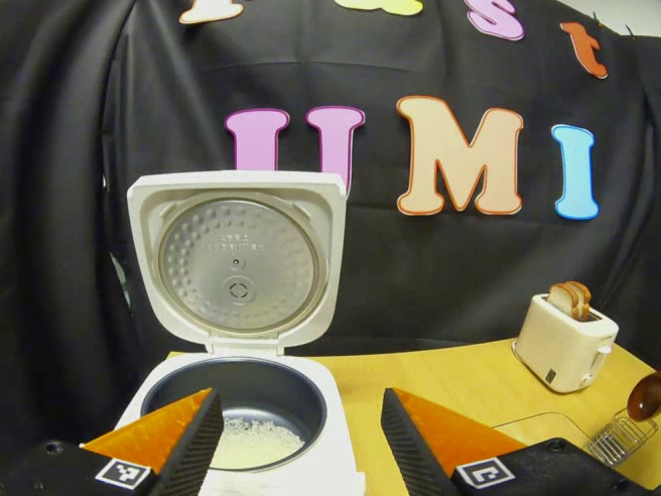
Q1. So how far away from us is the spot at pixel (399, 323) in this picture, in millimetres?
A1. Close to 745 mm.

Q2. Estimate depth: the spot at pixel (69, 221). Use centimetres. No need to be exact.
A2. It's about 47 cm away.

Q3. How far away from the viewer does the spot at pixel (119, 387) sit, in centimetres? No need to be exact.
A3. Its depth is about 57 cm.

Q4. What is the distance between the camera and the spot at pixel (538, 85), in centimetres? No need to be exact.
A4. The depth is 58 cm.

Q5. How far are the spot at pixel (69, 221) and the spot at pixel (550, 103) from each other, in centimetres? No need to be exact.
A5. 113 cm or so.

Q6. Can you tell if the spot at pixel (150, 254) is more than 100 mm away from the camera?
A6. yep

